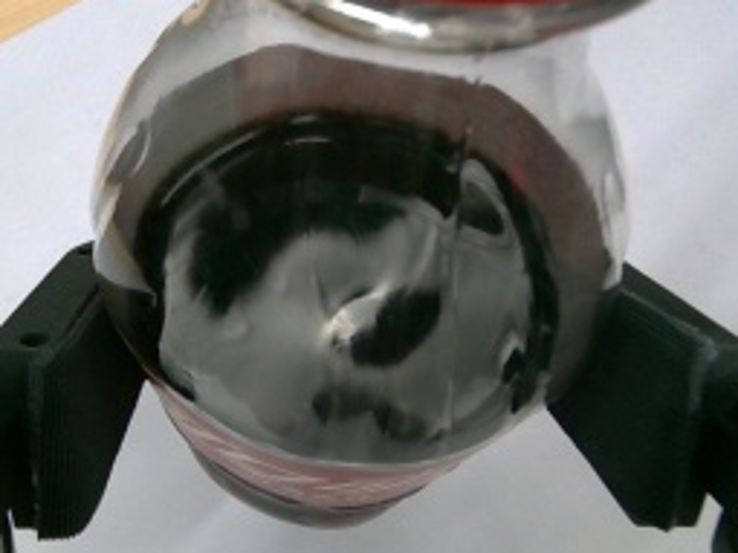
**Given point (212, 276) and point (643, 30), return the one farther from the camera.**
Point (643, 30)

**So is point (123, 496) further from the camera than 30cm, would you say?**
No

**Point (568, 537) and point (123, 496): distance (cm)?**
15.2cm

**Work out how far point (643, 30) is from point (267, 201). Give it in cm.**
35.5cm

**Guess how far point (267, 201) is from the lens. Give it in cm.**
6.7cm

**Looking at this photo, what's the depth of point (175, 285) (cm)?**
7.1cm

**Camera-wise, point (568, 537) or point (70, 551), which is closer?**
Point (70, 551)

